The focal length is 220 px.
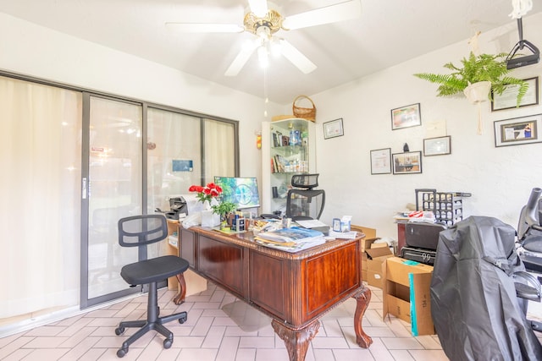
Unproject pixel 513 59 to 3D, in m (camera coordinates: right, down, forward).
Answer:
(1.99, -0.99, 1.84)

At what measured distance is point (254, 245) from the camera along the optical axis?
134cm

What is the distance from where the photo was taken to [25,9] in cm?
183

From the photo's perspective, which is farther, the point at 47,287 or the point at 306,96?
the point at 306,96

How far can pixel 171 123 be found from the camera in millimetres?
2871

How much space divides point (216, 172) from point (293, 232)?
2.10 m

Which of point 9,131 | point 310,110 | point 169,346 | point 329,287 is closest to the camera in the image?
point 329,287

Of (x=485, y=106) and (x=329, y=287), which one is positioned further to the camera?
(x=485, y=106)

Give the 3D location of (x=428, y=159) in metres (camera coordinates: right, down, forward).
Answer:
(1.76, -0.24, 2.52)

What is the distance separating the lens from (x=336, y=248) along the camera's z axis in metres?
1.37

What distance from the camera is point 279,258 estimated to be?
1.19 m

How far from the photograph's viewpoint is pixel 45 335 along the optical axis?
1.81 meters

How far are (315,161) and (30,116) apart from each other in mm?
3306

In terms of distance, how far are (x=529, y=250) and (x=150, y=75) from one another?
3.83 meters

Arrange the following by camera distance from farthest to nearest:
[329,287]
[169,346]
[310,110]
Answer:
[310,110] → [169,346] → [329,287]

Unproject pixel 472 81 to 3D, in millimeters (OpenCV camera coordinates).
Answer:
(1776, -871, 1979)

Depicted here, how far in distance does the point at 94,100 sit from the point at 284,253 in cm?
253

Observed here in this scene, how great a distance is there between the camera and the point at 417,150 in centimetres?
259

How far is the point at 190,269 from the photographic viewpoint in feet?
6.54

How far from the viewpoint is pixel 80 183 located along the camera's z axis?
2.22 metres

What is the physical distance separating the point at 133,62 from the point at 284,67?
1.73m

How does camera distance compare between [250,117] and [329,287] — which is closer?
[329,287]

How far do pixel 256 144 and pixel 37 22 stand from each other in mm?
2618
